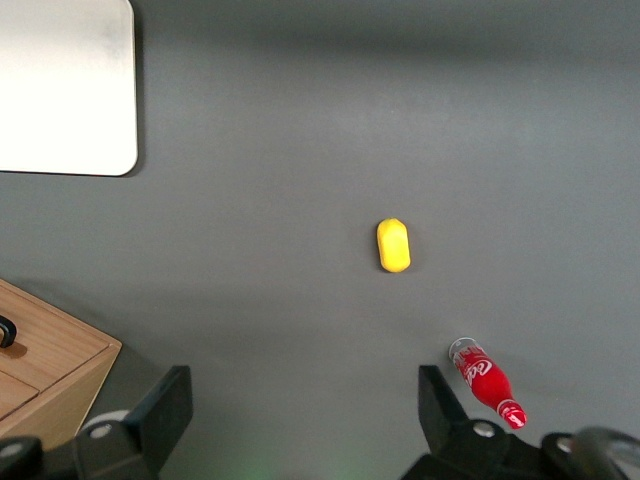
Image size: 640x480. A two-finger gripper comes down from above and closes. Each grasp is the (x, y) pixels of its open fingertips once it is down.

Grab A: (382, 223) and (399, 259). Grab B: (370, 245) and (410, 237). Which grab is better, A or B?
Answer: B

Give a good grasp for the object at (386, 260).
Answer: [[371, 247], [411, 241]]

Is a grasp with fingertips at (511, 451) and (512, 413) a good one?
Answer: No

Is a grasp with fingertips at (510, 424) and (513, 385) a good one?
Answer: Yes

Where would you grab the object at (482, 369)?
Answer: [[480, 410], [523, 390]]

